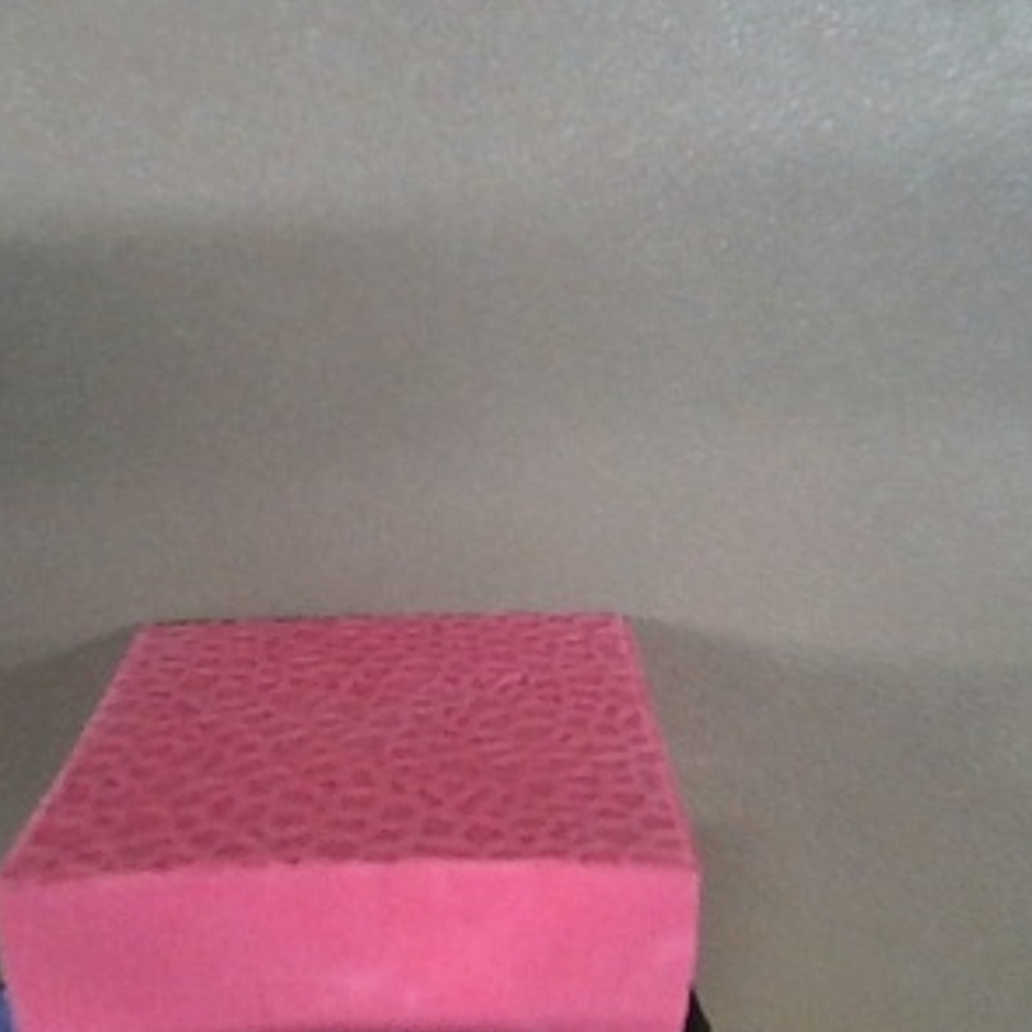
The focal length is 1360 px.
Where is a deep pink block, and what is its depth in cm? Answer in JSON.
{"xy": [344, 904], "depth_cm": 10.5}
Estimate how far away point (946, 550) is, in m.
0.166
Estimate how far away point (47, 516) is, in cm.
16.6
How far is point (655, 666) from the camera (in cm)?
17.0
